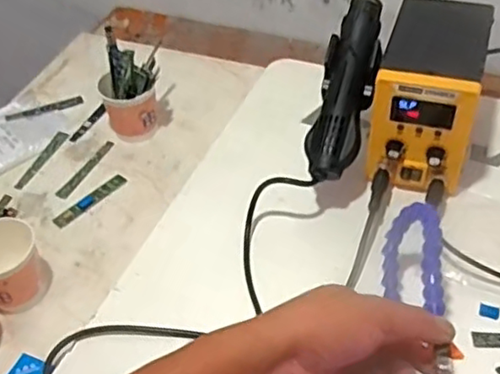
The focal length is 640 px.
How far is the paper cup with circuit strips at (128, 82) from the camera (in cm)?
76.3
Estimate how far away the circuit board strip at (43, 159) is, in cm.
77.4
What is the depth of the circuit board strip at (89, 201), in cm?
72.5
